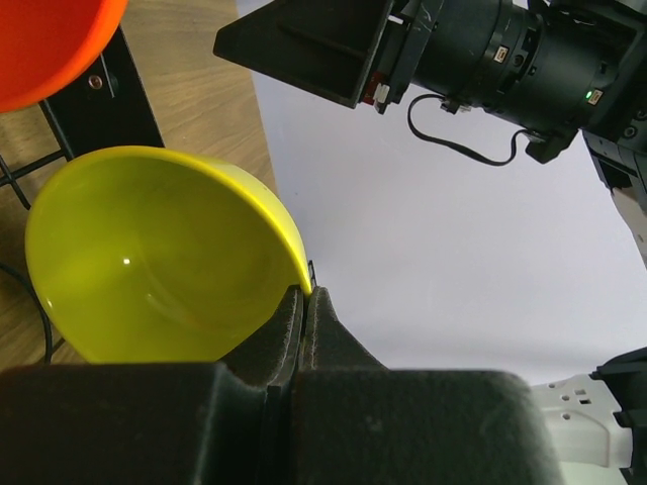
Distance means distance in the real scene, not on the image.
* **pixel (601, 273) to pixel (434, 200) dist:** 0.278 m
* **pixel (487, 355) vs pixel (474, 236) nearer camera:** pixel (474, 236)
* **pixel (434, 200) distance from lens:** 0.592 m
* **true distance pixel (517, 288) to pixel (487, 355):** 0.146 m
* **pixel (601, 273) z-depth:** 0.595 m
